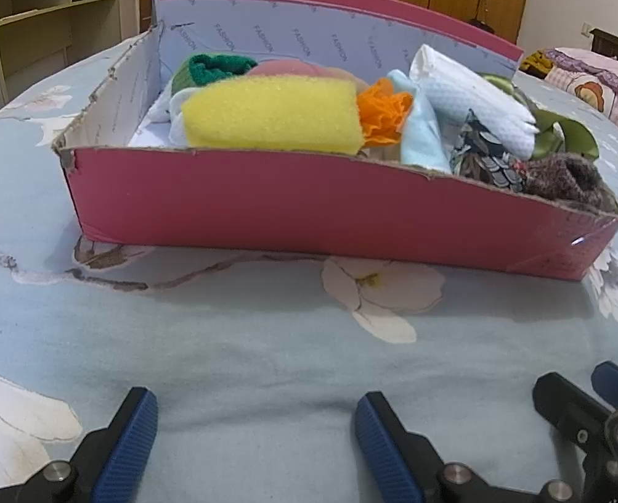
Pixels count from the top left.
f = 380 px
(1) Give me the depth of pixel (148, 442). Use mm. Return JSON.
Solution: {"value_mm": 87}
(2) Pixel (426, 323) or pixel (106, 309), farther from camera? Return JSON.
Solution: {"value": "pixel (426, 323)"}
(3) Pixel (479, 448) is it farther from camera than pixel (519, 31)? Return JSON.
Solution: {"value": false}
